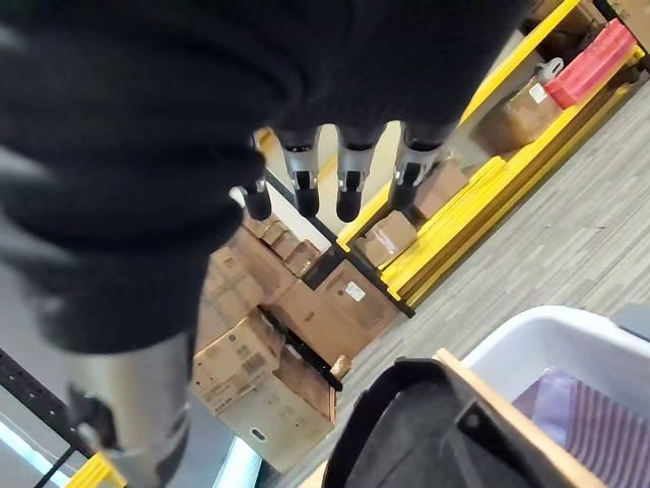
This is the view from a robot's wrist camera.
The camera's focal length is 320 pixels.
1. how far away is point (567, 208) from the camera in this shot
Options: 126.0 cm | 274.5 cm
126.0 cm
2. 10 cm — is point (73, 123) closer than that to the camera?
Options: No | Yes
Yes
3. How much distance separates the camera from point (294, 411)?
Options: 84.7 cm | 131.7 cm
131.7 cm
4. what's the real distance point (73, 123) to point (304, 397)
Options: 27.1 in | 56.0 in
56.0 in
